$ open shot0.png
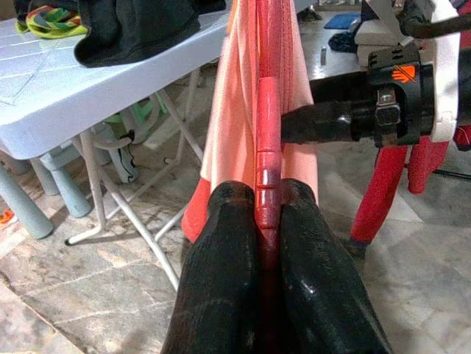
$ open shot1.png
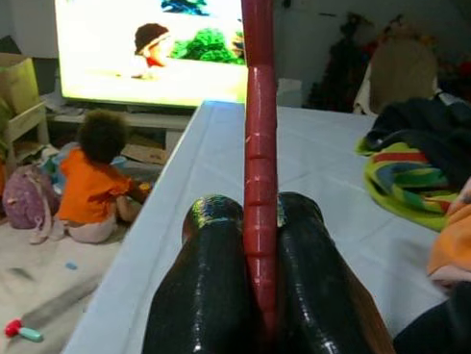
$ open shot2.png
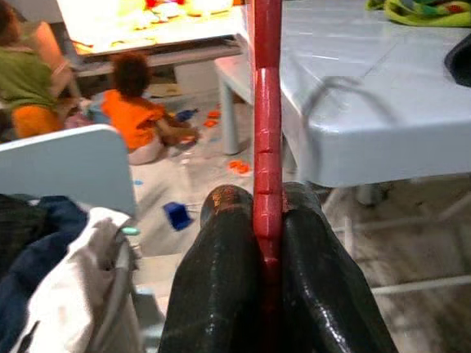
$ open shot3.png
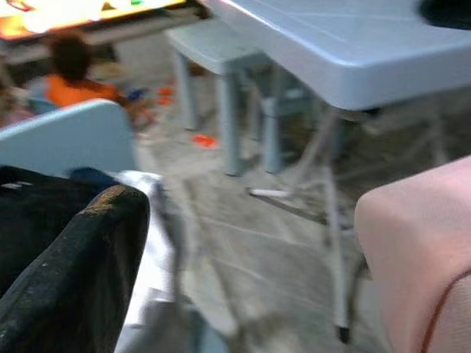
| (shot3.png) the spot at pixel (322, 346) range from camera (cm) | 86 |
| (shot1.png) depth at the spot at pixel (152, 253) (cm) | 26 |
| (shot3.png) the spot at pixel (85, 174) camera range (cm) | 45 |
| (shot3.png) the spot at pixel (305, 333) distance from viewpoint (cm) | 88 |
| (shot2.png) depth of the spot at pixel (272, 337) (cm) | 7 |
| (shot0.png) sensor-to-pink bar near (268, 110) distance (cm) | 8 |
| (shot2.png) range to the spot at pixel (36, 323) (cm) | 26 |
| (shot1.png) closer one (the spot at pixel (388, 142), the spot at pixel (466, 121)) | spot at pixel (466, 121) |
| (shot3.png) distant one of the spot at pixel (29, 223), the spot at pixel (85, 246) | spot at pixel (29, 223) |
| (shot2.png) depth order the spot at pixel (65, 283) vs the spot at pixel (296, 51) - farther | spot at pixel (296, 51) |
